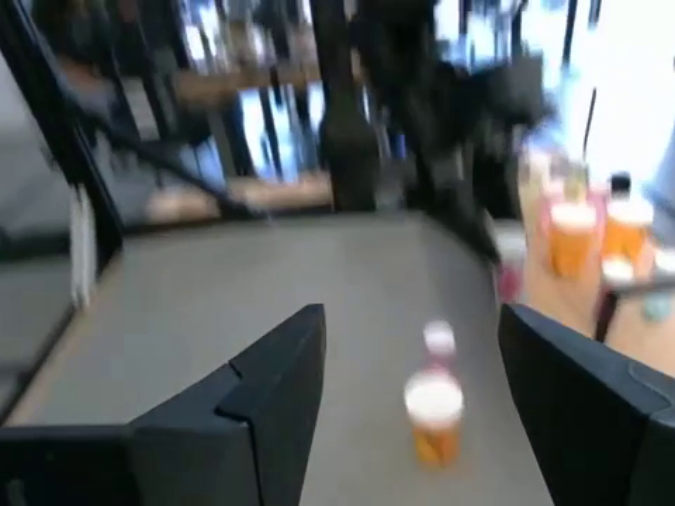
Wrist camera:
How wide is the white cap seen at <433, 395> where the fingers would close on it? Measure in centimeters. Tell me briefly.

Width-wise, the white cap seen at <433, 395> comes in at 4.4 centimeters.

